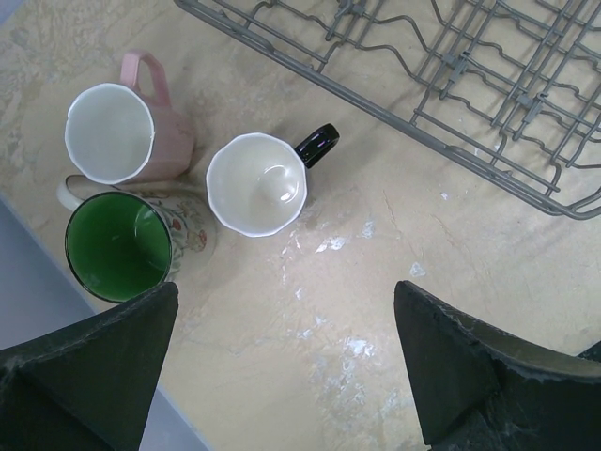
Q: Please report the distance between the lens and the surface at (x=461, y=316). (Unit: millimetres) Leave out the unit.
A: 103
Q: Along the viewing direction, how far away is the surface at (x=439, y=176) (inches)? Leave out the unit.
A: 15.1
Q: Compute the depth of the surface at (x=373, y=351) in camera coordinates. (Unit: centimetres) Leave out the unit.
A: 41.7
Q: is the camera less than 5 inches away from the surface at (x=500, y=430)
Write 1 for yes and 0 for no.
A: 1
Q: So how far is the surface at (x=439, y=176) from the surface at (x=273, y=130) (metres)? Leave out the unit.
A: 0.184
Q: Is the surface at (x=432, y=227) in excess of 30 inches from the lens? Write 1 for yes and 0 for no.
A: 0
